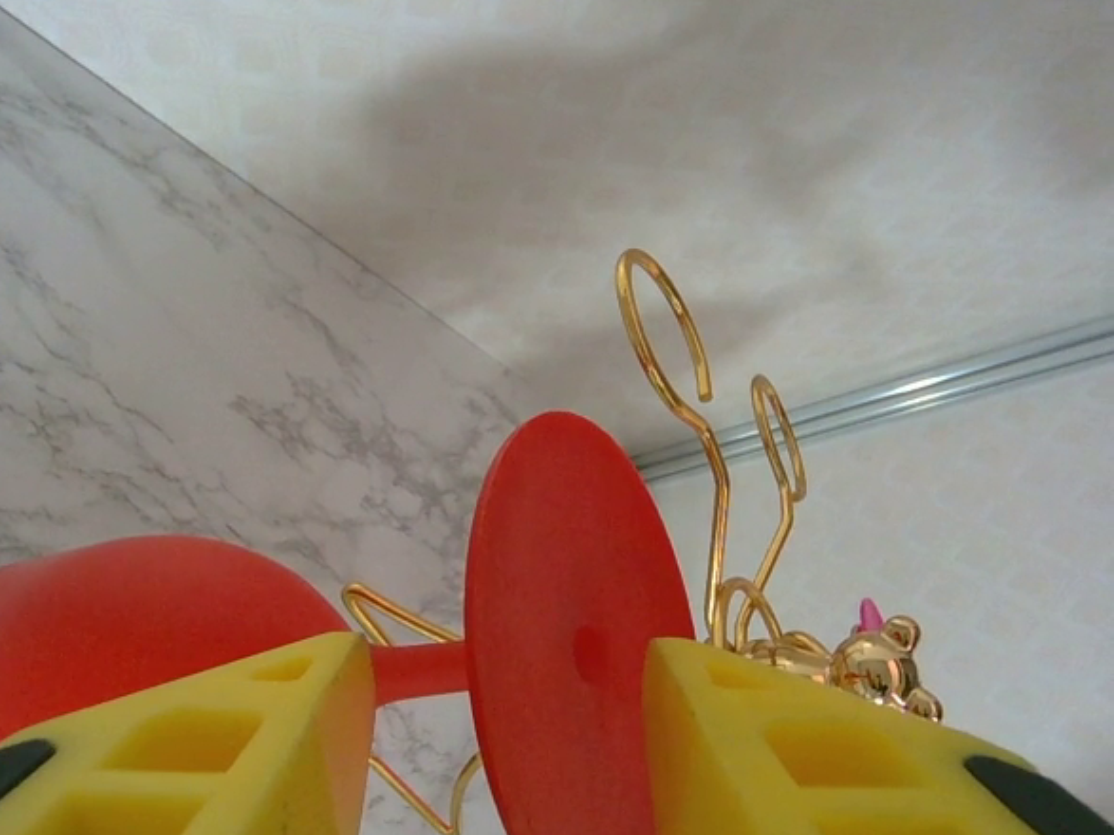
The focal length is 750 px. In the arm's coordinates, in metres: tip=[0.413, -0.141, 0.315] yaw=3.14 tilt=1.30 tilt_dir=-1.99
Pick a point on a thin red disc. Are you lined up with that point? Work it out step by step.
Thin red disc: at (572, 579)
Going straight down, the gripper lands at: (511, 674)
Error right in the picture ≈ 0.013 m
Error up in the picture ≈ 0.017 m
Picture right, in the arm's axes = (cos(yaw), sin(yaw)) = (cos(3.14), sin(3.14)) = (-1.000, 0.002)
Picture up, in the arm's axes = (-sin(yaw), cos(yaw)) = (-0.002, -1.000)
Move = error right × picture right + error up × picture up = 0.013 × (-1.000, 0.002) + 0.017 × (-0.002, -1.000) = (-0.013, -0.017) m
Target = tip + move = (0.413, -0.141) + (-0.013, -0.017) = (0.400, -0.158) m
Distance to move = √((-0.013)² + (-0.017)²) = 0.021 m
Lined up (within 0.02 m)? 0.021 ≥ 0.02, so no
